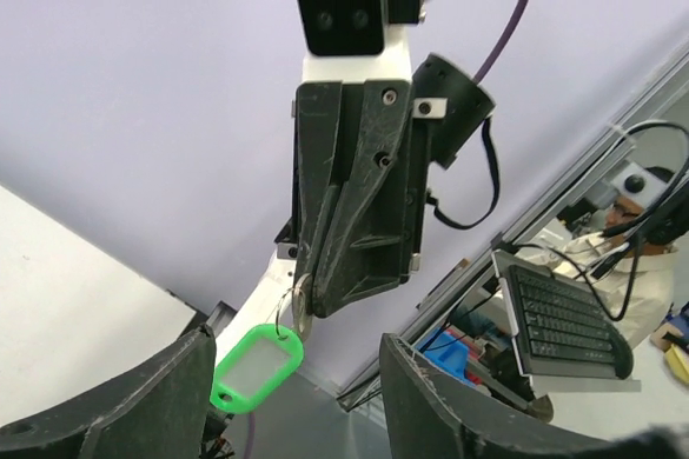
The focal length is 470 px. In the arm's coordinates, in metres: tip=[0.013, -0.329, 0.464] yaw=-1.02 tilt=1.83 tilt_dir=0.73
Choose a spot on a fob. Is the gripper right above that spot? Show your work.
Fob: pixel (256, 368)
Where the gripper would land: below the picture
Offset right in the picture ~ 0.003 m
Offset up in the picture ~ 0.018 m
Picture right, in the arm's axes = (cos(yaw), sin(yaw)) = (cos(-1.02), sin(-1.02)) = (0.523, -0.852)
Picture up, in the arm's axes = (-sin(yaw), cos(yaw)) = (0.852, 0.523)
Move = offset right * picture right + offset up * picture up = 0.003 * (0.523, -0.852) + 0.018 * (0.852, 0.523) = (0.017, 0.007) m
Target = tip + move = (0.013, -0.329) + (0.017, 0.007) = (0.030, -0.322) m
Distance to move = sqrt(0.017**2 + 0.007**2) = 0.018 m
Lined up (within 0.02 m)? 0.018 < 0.02, so yes
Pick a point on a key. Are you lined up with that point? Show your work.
Key: pixel (304, 308)
Where the gripper would land: below the picture
Offset right in the picture ~ 0.006 m
Offset up in the picture ~ 0.028 m
Picture right, in the arm's axes = (cos(yaw), sin(yaw)) = (cos(-1.02), sin(-1.02)) = (0.523, -0.852)
Picture up, in the arm's axes = (-sin(yaw), cos(yaw)) = (0.852, 0.523)
Move = offset right * picture right + offset up * picture up = 0.006 * (0.523, -0.852) + 0.028 * (0.852, 0.523) = (0.027, 0.010) m
Target = tip + move = (0.013, -0.329) + (0.027, 0.010) = (0.040, -0.319) m
Distance to move = sqrt(0.027**2 + 0.010**2) = 0.029 m
Lined up (within 0.02 m)? 0.029 >= 0.02, so no
